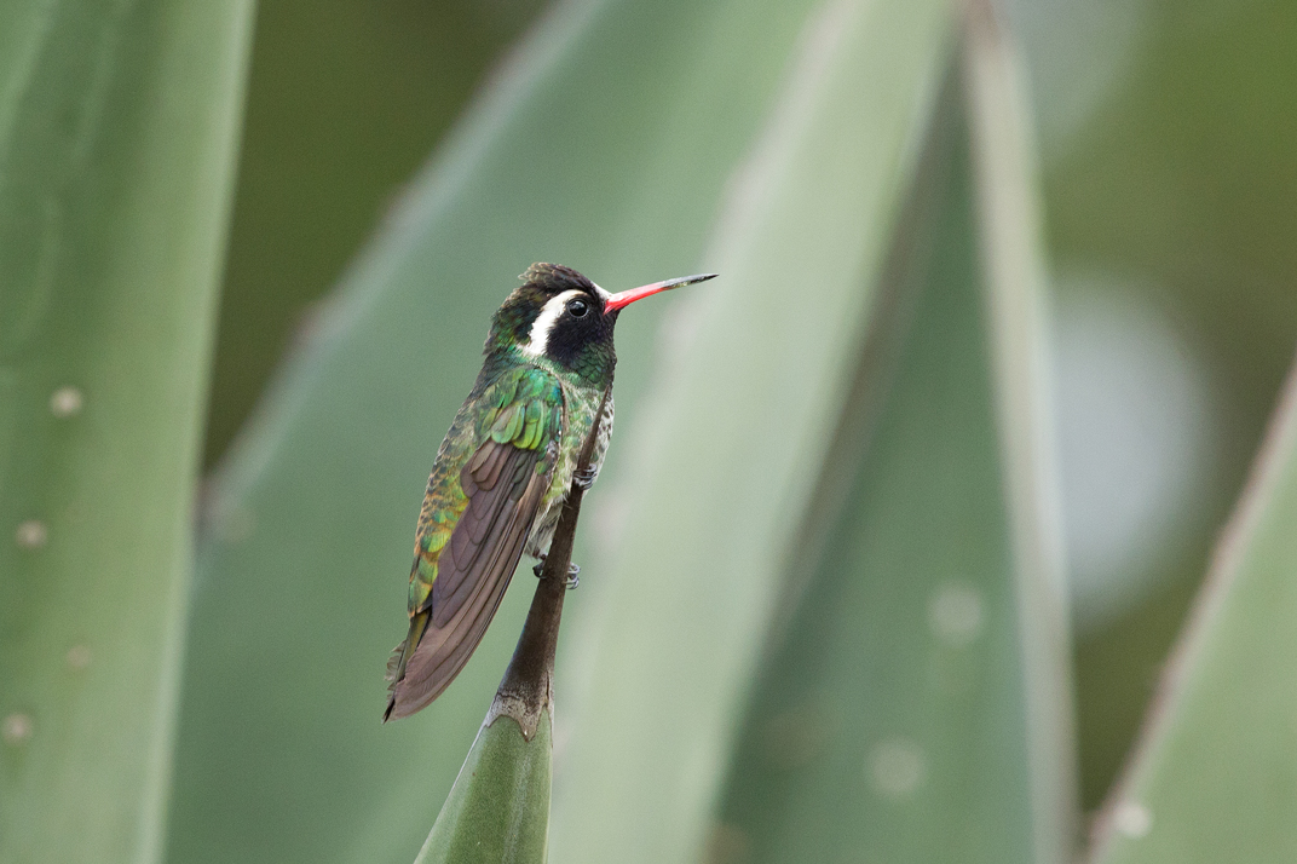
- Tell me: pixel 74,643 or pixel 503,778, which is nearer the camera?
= pixel 503,778
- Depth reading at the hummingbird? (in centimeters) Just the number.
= 31.5
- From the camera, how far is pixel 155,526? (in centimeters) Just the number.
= 43.1
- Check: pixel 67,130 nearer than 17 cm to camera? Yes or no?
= No.
